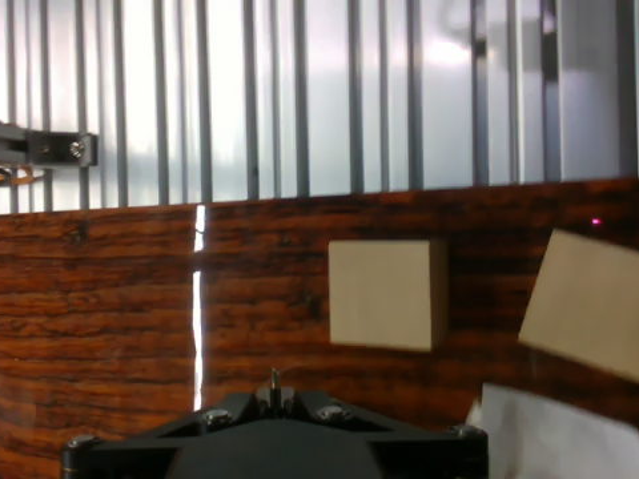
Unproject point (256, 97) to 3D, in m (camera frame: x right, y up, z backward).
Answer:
(-0.046, 0.103, -0.432)

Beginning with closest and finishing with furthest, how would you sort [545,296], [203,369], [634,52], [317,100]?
[545,296], [634,52], [317,100], [203,369]

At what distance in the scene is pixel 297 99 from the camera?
421mm

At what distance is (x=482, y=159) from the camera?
1.240ft

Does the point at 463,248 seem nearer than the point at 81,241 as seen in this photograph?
Yes

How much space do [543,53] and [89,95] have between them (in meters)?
0.344

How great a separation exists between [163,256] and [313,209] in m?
0.131

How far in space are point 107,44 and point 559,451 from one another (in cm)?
43.2

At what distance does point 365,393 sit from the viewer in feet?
1.335

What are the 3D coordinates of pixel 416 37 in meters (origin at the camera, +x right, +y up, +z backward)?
(0.062, 0.129, -0.390)

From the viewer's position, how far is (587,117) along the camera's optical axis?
357 millimetres

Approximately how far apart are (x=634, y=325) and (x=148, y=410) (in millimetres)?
345

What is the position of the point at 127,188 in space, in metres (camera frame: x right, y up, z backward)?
(-0.155, 0.041, -0.476)

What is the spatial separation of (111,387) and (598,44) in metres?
0.422

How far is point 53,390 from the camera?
0.505 metres

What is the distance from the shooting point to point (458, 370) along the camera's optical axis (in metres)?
0.385

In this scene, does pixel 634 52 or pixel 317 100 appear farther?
pixel 317 100

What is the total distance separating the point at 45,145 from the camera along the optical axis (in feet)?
1.542

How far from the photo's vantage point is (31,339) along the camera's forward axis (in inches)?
20.20

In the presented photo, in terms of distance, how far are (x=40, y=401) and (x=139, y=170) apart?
22.0 cm

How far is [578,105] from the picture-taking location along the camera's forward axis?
0.358m

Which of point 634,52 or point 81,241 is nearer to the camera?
point 634,52

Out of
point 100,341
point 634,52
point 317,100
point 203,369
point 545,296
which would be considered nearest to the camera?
point 545,296
